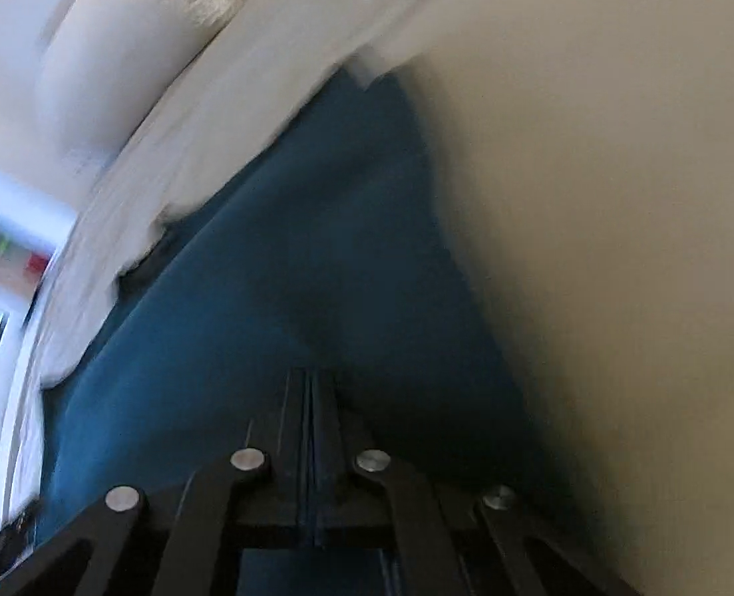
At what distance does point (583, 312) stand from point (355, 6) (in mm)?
319

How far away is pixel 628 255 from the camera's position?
0.314ft

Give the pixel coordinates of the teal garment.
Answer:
[283, 278]

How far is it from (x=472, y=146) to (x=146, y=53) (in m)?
1.03

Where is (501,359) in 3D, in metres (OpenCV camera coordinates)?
(0.038, 0.017, 0.110)

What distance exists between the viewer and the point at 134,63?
0.80 metres

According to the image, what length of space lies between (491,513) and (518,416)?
1.51 inches

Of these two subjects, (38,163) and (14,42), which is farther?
(38,163)

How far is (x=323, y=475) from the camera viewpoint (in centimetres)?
7.7

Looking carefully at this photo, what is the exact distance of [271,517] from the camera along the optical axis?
6.7 centimetres

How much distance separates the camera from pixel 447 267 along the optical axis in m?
0.13

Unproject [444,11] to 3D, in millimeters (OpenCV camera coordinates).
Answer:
(52, -167, 197)

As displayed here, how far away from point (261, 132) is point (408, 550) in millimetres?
314

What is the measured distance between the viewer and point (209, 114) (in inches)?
17.52

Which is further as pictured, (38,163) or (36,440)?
(38,163)

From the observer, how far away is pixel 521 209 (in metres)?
0.12

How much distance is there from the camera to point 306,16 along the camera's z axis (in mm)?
367

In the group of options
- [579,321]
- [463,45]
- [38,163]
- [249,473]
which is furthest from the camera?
[38,163]
